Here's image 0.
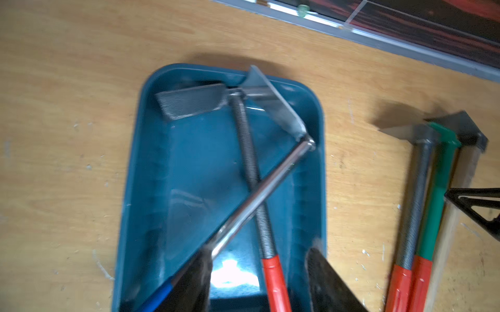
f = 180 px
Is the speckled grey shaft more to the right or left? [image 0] Right
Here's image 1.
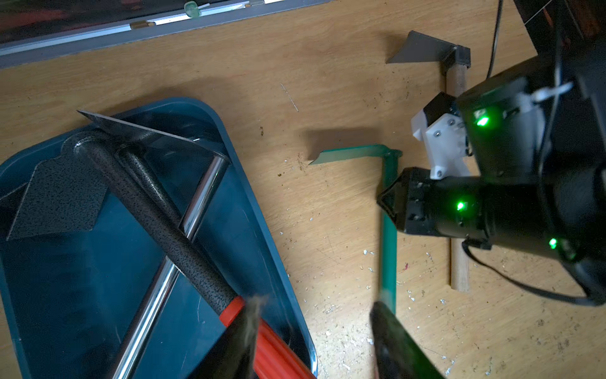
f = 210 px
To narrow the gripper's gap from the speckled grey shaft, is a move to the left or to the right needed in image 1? Left
